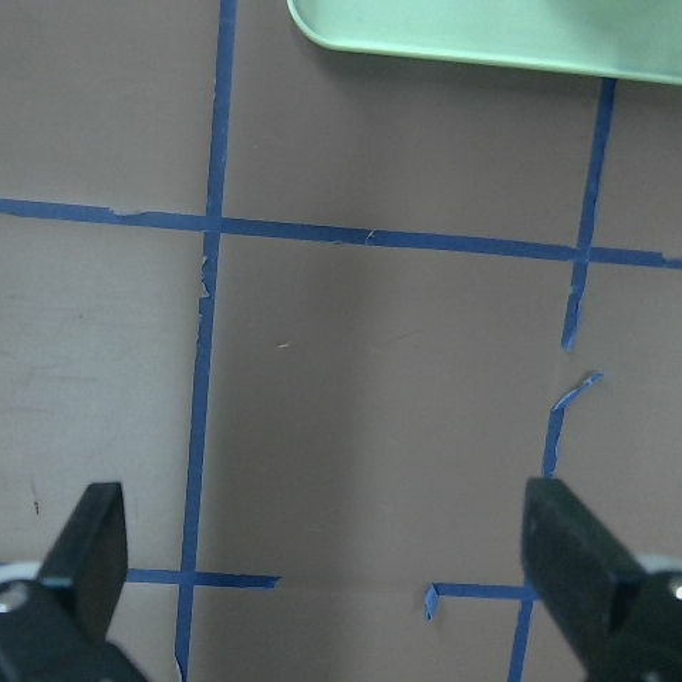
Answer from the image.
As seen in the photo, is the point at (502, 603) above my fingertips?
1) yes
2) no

2

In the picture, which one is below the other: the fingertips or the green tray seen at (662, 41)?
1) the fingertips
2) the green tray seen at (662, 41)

1

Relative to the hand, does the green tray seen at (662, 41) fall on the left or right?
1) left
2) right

2

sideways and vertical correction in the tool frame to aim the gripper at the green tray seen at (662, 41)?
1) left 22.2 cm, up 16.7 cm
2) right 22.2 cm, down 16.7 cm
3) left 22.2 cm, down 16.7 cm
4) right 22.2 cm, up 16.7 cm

4

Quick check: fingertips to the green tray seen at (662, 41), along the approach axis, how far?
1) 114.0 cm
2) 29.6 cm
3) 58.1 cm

2

